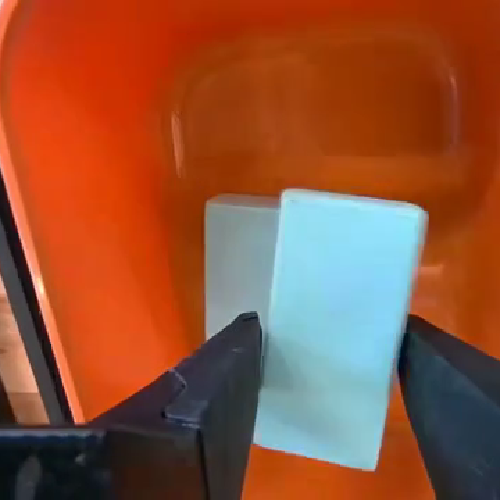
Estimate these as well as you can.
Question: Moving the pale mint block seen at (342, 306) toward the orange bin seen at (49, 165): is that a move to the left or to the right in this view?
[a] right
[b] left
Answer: [b] left

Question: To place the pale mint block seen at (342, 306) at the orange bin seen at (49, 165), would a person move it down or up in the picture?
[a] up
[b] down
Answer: [a] up

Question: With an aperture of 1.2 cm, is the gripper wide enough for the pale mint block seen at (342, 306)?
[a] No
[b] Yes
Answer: [a] No

